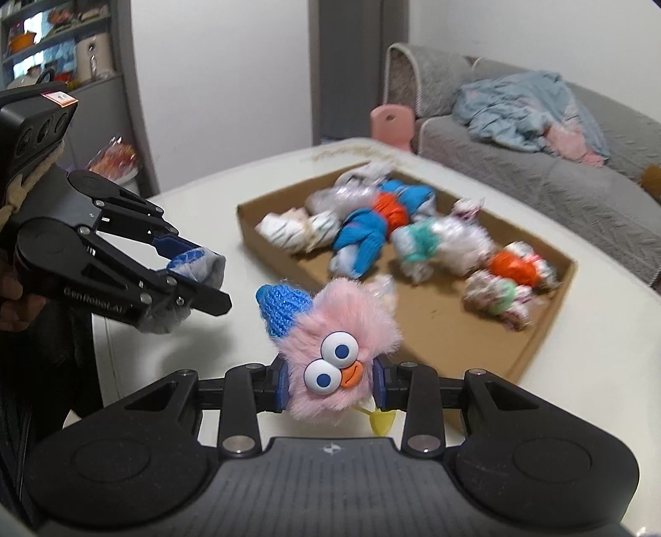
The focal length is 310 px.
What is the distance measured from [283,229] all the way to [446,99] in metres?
1.40

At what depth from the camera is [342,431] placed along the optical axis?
7.08 inches

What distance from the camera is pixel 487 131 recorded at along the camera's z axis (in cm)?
102.9

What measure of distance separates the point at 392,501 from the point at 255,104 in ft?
5.04

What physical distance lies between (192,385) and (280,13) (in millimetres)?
1609

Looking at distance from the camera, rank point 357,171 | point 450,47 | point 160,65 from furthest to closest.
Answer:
point 450,47
point 160,65
point 357,171

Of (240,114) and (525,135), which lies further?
(240,114)

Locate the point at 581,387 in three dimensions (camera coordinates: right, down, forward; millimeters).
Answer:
(219, 101, 194)

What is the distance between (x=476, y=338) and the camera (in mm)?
243

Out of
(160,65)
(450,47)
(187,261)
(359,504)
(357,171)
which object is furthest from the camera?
(450,47)

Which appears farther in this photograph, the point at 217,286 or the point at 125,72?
the point at 125,72

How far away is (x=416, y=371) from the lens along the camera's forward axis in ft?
0.32

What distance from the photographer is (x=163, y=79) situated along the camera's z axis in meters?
0.97

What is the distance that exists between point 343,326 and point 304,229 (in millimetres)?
212

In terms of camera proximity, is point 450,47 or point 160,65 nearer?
point 160,65

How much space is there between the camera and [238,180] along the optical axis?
523 millimetres

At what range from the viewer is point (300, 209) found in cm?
40.0

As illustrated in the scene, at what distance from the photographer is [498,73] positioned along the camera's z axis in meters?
1.27

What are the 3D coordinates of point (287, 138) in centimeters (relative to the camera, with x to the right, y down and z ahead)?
(-22.0, -67.0, 151.1)

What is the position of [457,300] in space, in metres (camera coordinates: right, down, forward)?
(0.120, 0.029, 0.280)

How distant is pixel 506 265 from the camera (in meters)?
0.27

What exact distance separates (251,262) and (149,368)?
0.16 m

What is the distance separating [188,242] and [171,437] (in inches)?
7.12
